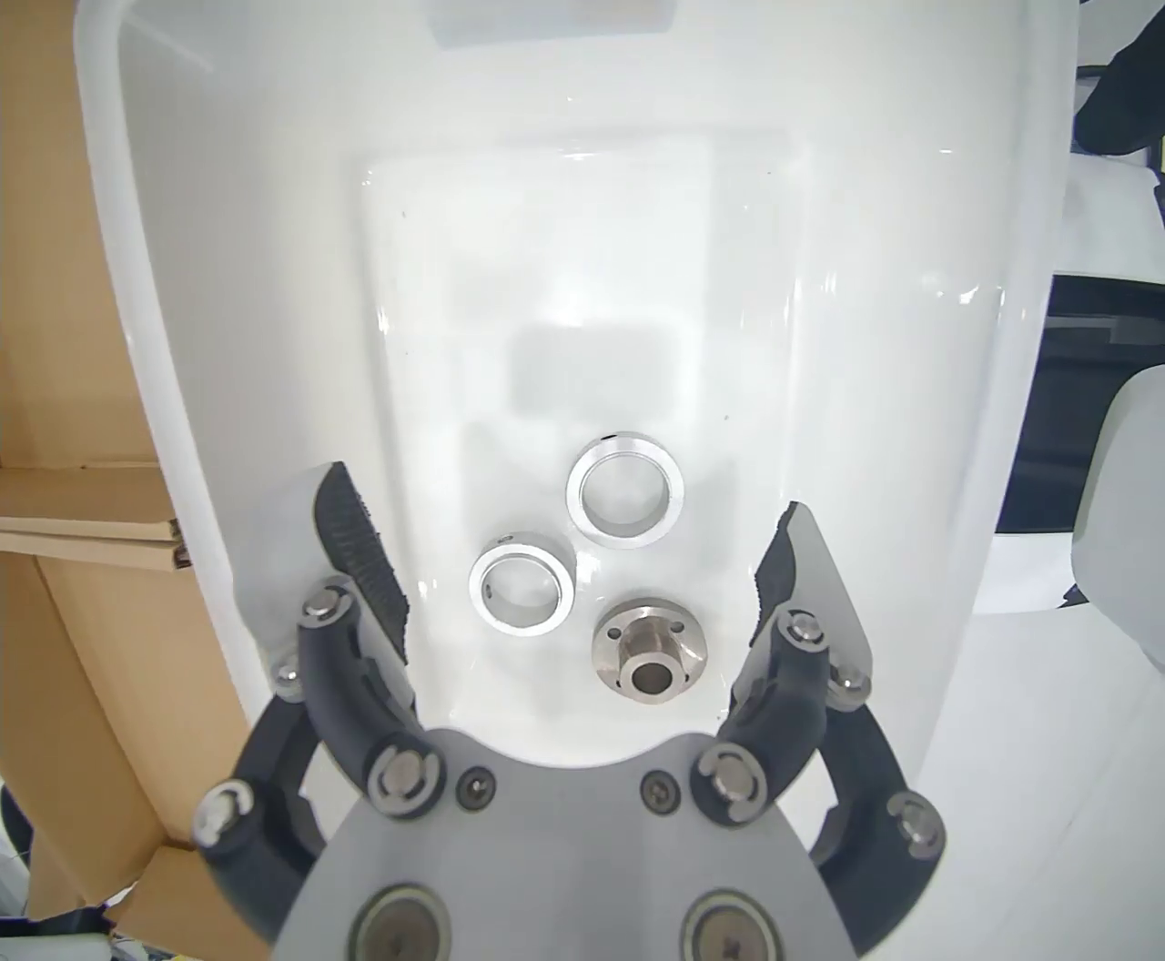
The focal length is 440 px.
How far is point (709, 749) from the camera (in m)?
0.061
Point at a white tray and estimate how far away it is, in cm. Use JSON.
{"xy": [274, 365], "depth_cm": 18.2}
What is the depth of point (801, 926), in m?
0.046
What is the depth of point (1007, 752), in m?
0.410
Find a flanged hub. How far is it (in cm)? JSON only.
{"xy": [651, 649], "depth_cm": 19.7}
